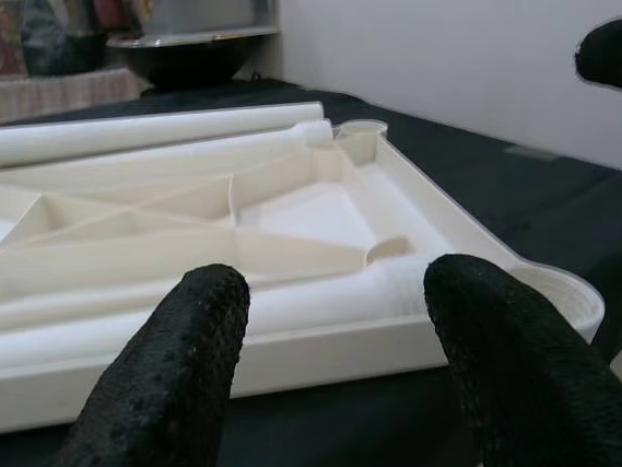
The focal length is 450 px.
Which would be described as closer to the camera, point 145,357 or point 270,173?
point 145,357

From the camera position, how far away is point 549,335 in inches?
2.69

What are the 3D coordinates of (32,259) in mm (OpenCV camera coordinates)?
(-185, 18, 293)

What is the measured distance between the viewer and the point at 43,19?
102.1 cm

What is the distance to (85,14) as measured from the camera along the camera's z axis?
3.528ft

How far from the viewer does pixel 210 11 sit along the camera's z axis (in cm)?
88.5

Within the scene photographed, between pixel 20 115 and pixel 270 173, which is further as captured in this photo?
pixel 20 115

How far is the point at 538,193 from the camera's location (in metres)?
0.407

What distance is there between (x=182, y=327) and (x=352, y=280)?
6.64 inches

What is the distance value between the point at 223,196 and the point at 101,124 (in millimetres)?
186

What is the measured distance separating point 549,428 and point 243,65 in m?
1.036

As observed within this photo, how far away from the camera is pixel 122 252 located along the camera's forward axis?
302 mm

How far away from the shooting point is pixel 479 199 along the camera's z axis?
1.301ft

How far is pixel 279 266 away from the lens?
0.956 ft

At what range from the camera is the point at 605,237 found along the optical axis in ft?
1.079

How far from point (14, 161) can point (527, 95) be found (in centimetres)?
56.3

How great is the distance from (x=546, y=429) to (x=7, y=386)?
212 mm

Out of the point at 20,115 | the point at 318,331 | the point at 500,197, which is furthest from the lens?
the point at 20,115

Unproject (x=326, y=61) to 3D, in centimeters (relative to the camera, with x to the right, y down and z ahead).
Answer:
(2.8, -31.8, 83.3)

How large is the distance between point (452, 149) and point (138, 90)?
91.7 cm

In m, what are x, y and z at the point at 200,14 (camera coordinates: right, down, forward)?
(-0.218, -0.430, 0.880)

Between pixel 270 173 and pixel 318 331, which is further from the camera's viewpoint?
pixel 270 173

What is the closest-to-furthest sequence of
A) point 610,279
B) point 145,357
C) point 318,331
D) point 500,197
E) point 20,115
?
point 145,357, point 318,331, point 610,279, point 500,197, point 20,115
